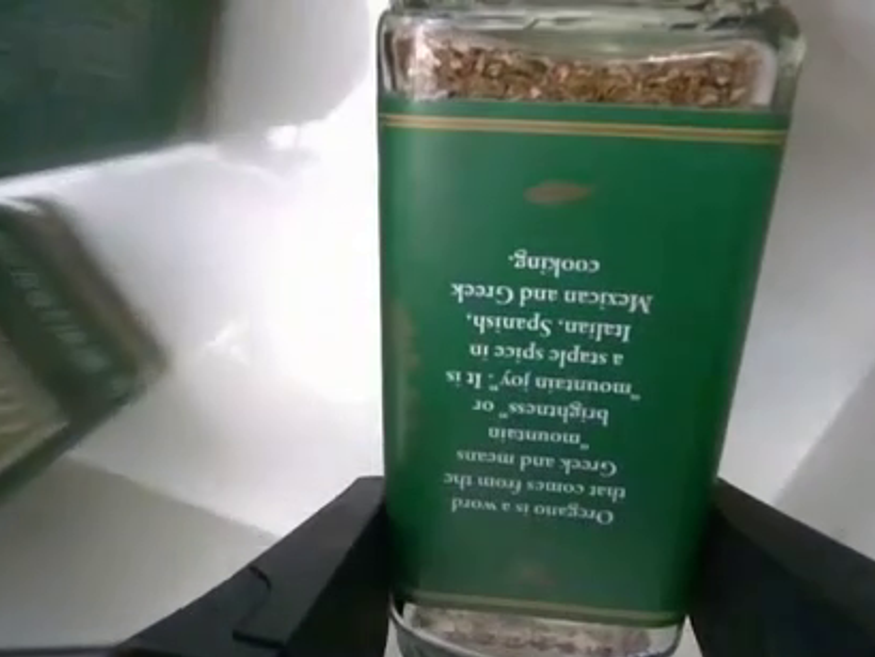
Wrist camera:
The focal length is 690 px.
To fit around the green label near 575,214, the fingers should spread 0.04 meters.
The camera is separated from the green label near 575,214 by 0.07 meters.
